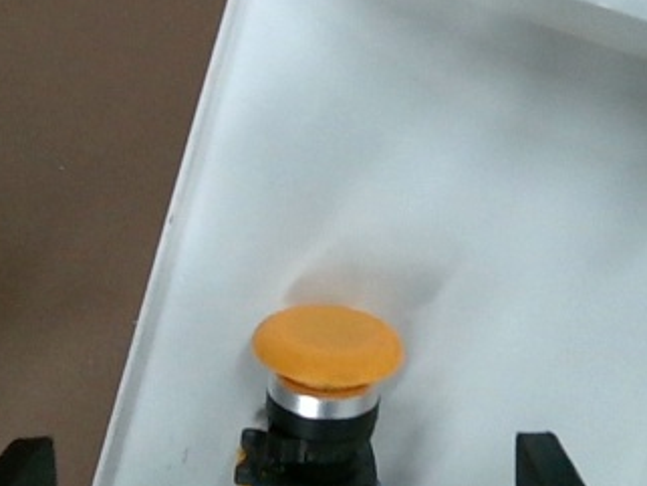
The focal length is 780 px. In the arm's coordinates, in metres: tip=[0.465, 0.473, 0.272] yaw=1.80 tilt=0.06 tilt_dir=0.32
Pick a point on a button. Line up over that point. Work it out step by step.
Button: pixel (321, 456)
Spot straight below the gripper: (293, 362)
Offset right in the image ~ 0.006 m
Offset up in the image ~ -0.026 m
Image right, in the arm's axes = (cos(yaw), sin(yaw)) = (cos(1.80), sin(1.80)) = (-0.227, 0.974)
Image up, in the arm's axes = (-sin(yaw), cos(yaw)) = (-0.974, -0.227)
Move = offset right * image right + offset up * image up = 0.006 * (-0.227, 0.974) + (-0.026) * (-0.974, -0.227) = (0.024, 0.012) m
New position = tip + move = (0.465, 0.473) + (0.024, 0.012) = (0.489, 0.485) m
Length of the move = sqrt(0.024**2 + 0.012**2) = 0.027 m
Already lined up (within 0.02 m)? 0.027 >= 0.02, so no
